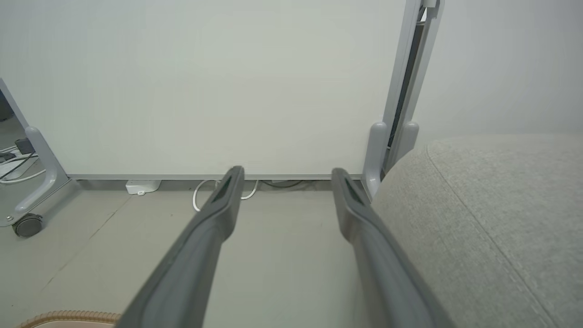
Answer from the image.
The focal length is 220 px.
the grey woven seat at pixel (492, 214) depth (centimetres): 16.9
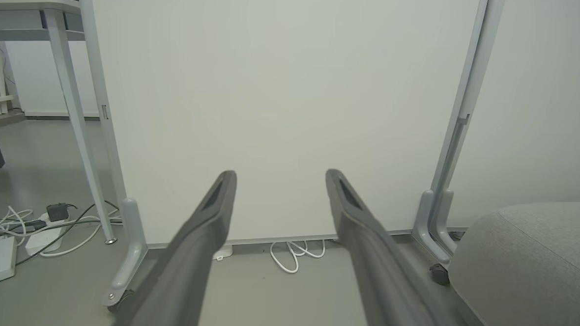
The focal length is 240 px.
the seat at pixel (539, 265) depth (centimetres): 40.9
